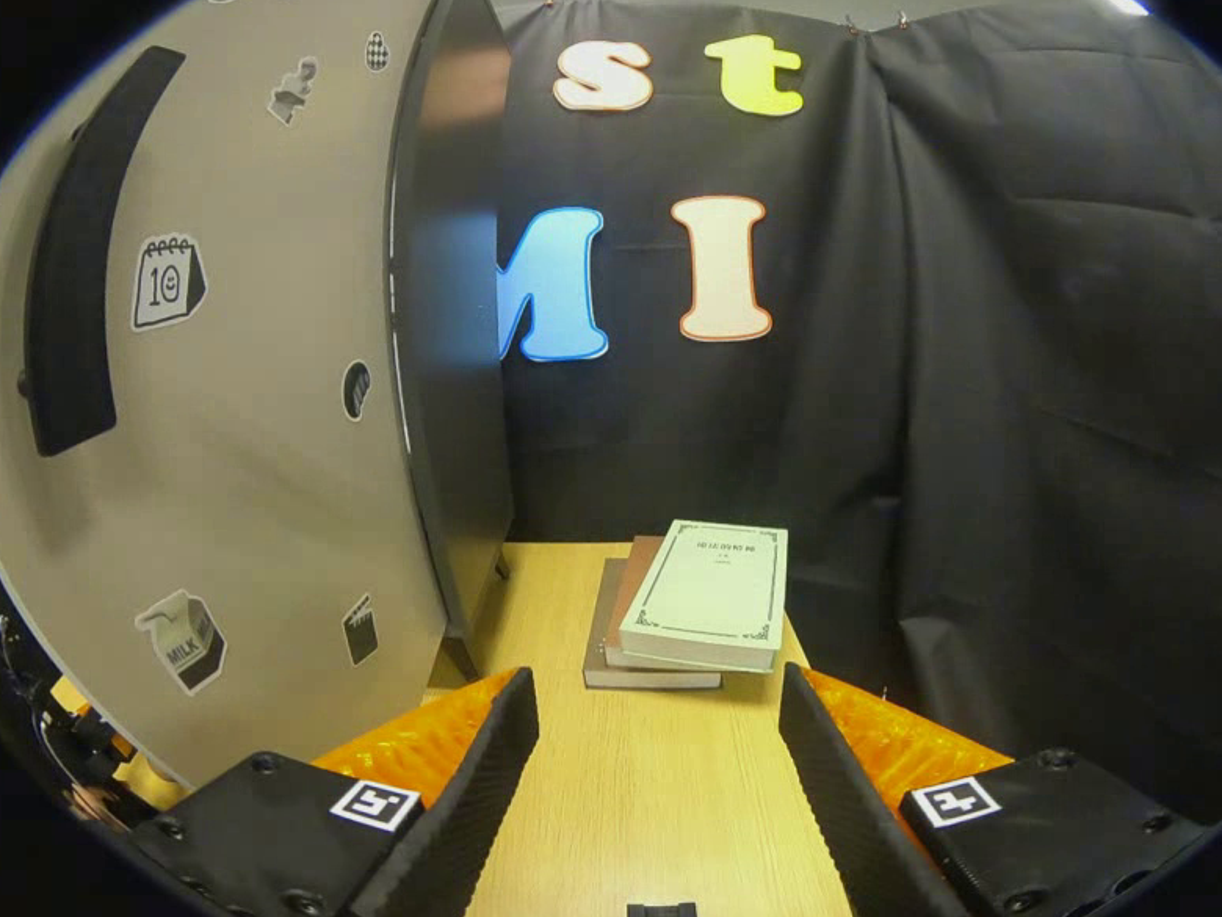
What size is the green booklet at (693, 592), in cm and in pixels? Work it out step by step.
Actual size: about 16.3 cm
Edges: (639, 588), (782, 601)
Size in pixels = sqrt((782 - 639)^2 + (601 - 588)^2) = 144 px
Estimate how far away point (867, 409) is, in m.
0.77
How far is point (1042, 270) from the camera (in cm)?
48.6
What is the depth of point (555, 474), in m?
0.81
